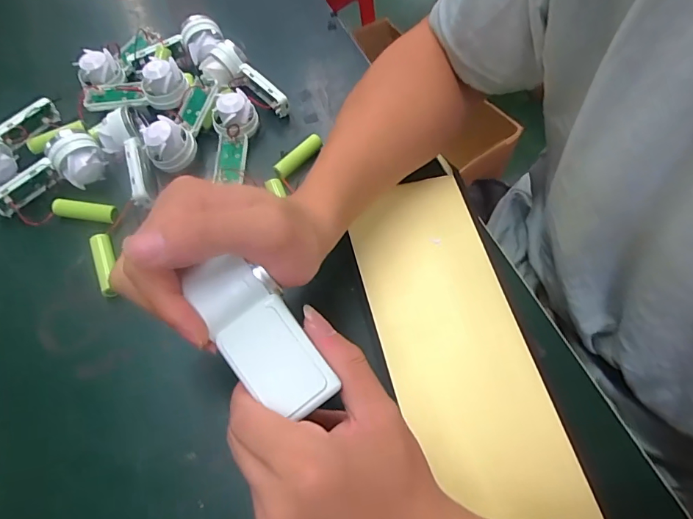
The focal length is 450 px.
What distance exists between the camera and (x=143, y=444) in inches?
11.37

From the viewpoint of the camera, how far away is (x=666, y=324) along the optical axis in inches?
11.77

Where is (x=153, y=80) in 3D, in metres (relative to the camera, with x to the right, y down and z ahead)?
(-0.165, -0.153, 0.373)

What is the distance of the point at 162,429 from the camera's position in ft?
0.957

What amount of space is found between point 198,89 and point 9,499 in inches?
12.94

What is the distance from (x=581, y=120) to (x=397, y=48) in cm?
15.5

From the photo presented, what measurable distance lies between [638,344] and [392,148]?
0.720ft

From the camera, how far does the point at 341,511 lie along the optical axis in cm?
18.8

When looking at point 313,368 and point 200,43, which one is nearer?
point 313,368

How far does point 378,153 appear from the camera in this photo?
0.999ft

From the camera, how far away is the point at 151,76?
1.222ft

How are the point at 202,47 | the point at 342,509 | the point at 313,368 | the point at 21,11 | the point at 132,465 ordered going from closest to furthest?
the point at 342,509, the point at 313,368, the point at 132,465, the point at 202,47, the point at 21,11

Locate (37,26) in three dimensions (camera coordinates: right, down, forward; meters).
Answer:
(-0.342, -0.257, 0.480)

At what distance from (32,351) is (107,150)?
170mm

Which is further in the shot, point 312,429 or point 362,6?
point 362,6

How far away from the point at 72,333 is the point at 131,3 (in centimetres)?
38.5

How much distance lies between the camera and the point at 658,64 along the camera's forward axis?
213mm

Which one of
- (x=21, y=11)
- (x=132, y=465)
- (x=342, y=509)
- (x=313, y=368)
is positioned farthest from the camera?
(x=21, y=11)

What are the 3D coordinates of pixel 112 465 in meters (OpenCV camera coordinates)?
(-0.150, 0.132, 0.285)

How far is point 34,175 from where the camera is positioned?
0.353m

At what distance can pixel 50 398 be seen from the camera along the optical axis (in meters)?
0.302

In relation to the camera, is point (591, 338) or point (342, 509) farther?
point (591, 338)

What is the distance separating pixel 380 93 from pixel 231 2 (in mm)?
291
